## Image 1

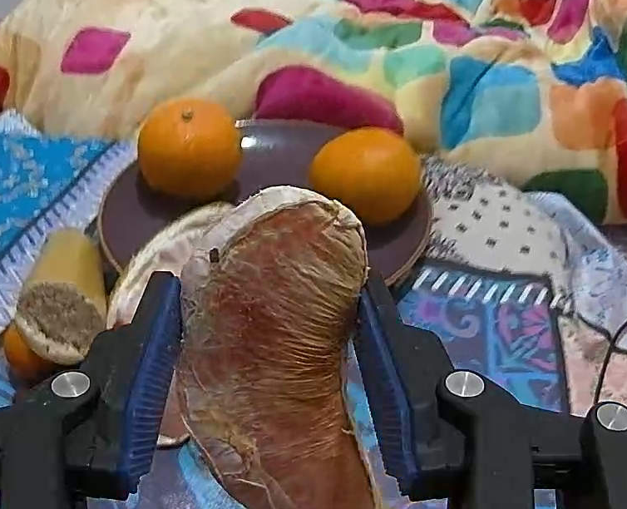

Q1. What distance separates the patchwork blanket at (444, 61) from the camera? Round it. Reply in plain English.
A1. The camera is 56 centimeters from the patchwork blanket at (444, 61).

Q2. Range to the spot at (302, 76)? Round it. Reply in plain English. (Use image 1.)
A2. I'd estimate 50 centimeters.

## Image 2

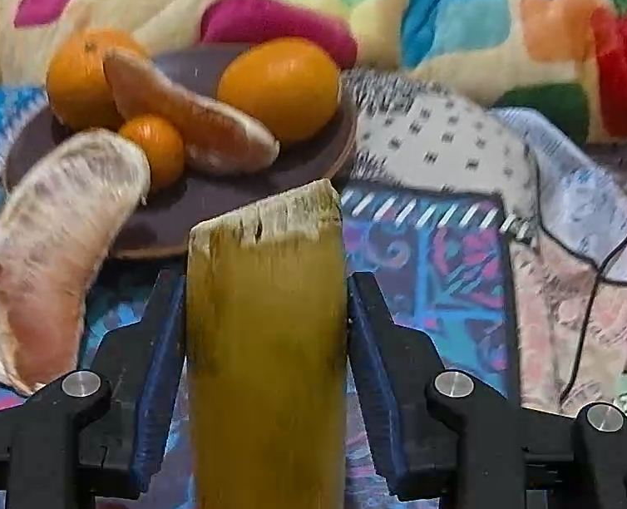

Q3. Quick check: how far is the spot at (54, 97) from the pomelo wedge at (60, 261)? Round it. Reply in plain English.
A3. I'd say 13 centimeters.

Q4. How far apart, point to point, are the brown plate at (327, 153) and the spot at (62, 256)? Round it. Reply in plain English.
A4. I'd say 13 centimeters.

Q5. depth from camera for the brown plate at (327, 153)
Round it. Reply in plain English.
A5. Looks like 25 centimeters.

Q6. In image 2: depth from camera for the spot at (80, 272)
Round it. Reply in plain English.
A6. Roughly 19 centimeters from the viewpoint.

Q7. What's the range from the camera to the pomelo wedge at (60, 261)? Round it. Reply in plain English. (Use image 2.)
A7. Roughly 18 centimeters.

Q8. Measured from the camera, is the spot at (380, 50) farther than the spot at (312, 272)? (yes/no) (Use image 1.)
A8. yes

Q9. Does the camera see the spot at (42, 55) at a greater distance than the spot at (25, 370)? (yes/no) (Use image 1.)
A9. yes

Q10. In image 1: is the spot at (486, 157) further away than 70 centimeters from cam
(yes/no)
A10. no

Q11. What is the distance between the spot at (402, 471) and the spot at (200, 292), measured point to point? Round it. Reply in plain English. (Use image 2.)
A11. About 6 centimeters.

